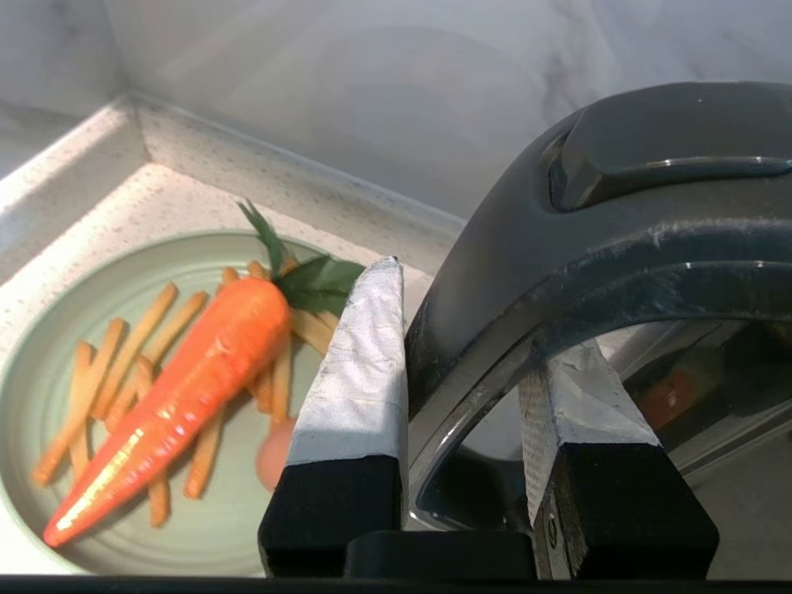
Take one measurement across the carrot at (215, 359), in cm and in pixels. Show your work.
Real size ≈ 16.7 cm
Endpoints: (61, 502), (328, 256)
Apparent size = √((328 − 61)² + (502 − 256)²) = 363 px
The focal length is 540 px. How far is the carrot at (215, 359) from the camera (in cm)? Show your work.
Distance from the camera = focal length × real size ÷ apparent size = 540 × 16.7 ÷ 363 = 24.8 cm
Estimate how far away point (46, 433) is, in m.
0.259
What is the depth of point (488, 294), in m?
0.098
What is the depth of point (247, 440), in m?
0.277
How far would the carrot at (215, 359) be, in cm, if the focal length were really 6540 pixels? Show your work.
Distance from the camera = focal length × real size ÷ apparent size = 6540 × 16.7 ÷ 363 = 300.9 cm
